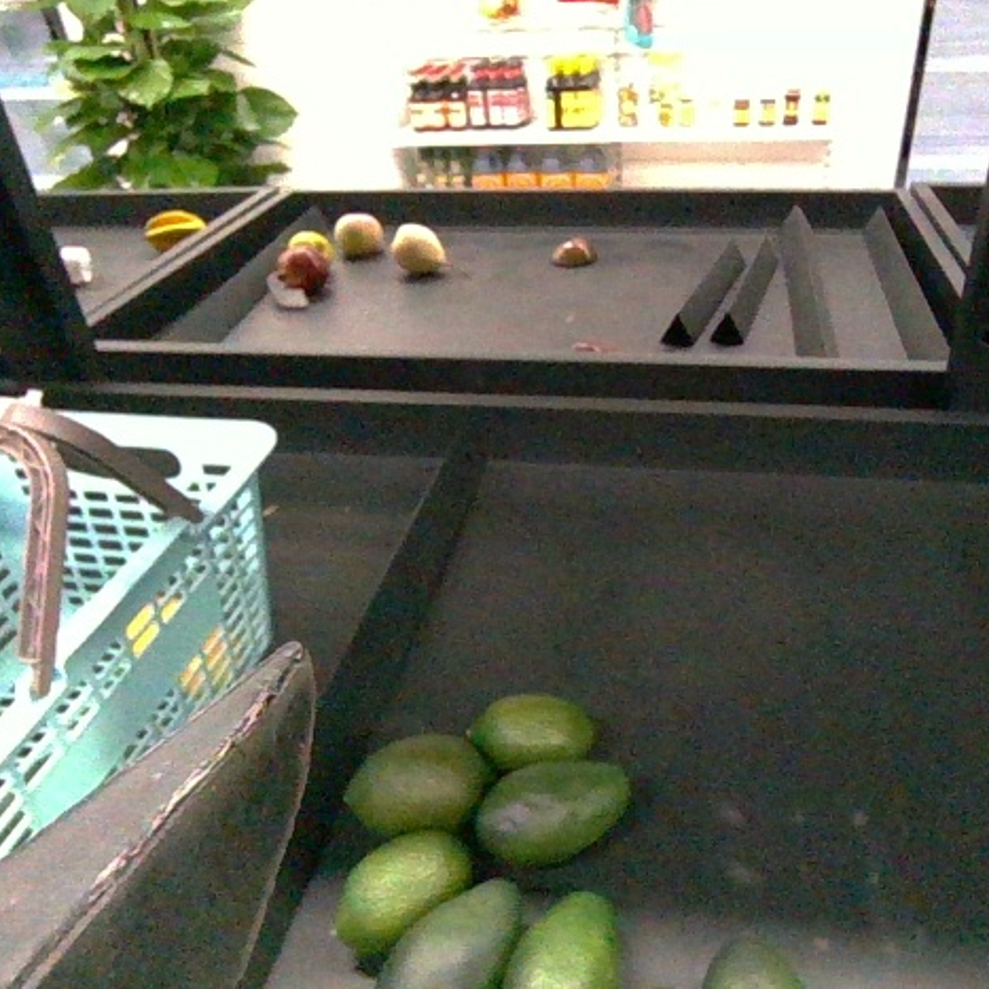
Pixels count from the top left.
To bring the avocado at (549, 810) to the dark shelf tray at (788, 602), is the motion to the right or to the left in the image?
right
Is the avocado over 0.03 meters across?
yep
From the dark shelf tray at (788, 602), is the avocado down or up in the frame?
down
